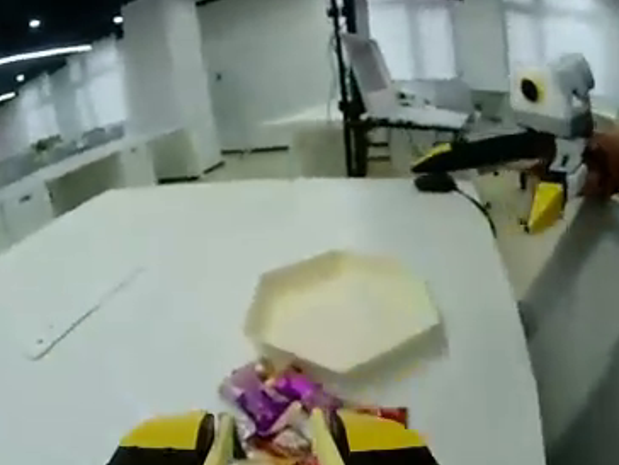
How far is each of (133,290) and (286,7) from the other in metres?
4.82

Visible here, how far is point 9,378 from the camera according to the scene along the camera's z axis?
1.036 ft

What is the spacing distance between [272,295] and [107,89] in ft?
18.46

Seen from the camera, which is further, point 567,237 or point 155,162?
point 155,162

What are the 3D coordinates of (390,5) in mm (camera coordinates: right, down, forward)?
(1118, -2929, 3918)

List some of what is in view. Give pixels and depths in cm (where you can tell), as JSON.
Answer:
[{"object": "thin white strip", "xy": [70, 317], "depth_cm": 44.2}, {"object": "dark cable", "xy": [480, 206]}, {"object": "empty cream hexagonal tray", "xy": [346, 309], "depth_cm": 41.5}]

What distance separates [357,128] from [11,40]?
5320mm

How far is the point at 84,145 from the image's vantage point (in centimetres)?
392.4

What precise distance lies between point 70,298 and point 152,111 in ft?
14.21

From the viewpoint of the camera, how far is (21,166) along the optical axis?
10.522ft

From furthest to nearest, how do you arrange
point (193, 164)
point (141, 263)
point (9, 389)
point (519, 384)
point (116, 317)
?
point (193, 164), point (141, 263), point (116, 317), point (9, 389), point (519, 384)

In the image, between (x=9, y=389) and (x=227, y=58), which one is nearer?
(x=9, y=389)

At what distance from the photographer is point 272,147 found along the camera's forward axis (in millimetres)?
5040

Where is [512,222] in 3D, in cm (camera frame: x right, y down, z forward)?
(144.9, -9.7, 226.5)

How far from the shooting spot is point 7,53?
3432 mm

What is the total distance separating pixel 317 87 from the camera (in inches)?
177.50

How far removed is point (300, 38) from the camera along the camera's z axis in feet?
14.12

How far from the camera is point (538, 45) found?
3.50 metres
